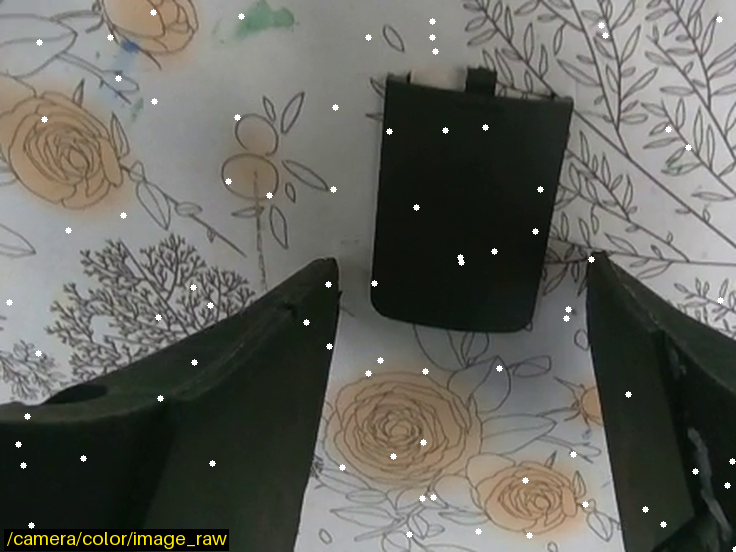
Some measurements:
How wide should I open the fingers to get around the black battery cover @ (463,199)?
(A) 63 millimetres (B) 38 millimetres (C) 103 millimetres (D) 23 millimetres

B

